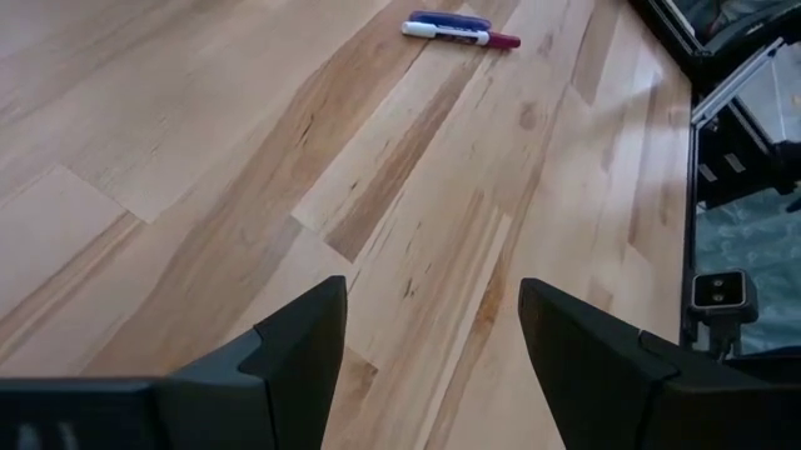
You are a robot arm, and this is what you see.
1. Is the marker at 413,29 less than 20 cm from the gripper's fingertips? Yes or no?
no
